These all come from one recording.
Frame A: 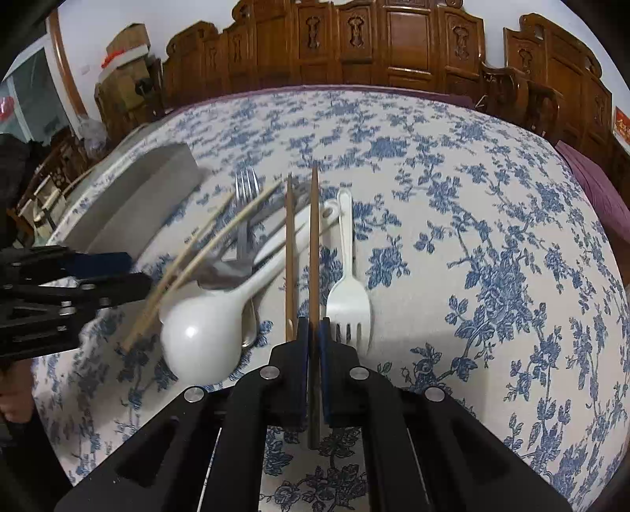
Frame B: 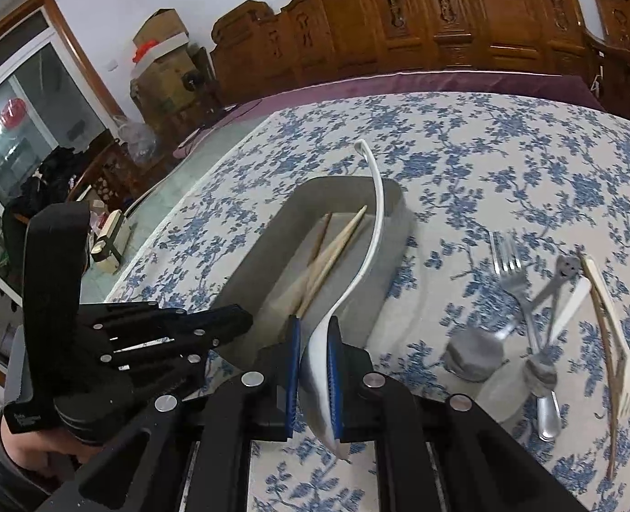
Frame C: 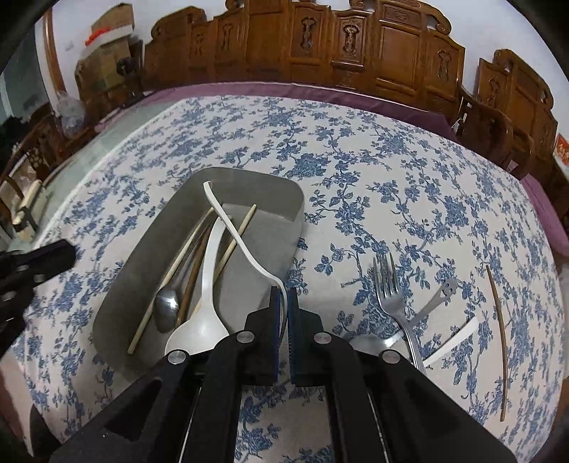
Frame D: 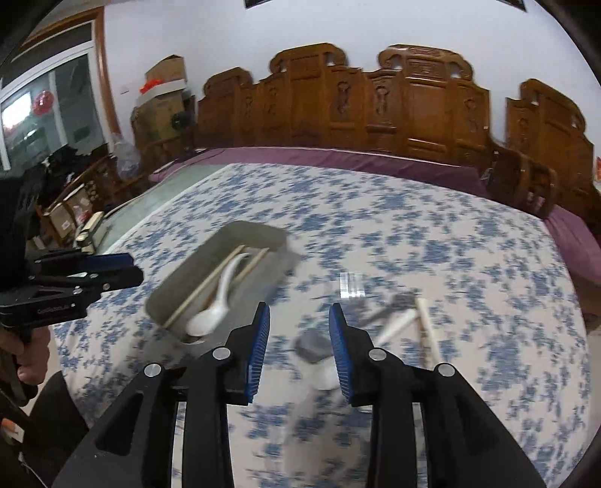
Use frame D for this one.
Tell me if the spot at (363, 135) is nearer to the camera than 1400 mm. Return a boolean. true
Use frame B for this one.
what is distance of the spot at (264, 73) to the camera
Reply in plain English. The distance from the camera to the spot at (264, 73) is 1380 mm.
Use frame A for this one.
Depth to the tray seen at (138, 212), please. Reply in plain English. The tray seen at (138, 212) sits 198 mm from the camera.
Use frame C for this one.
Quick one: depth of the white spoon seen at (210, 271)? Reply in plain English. The distance from the camera to the white spoon seen at (210, 271) is 178 mm.
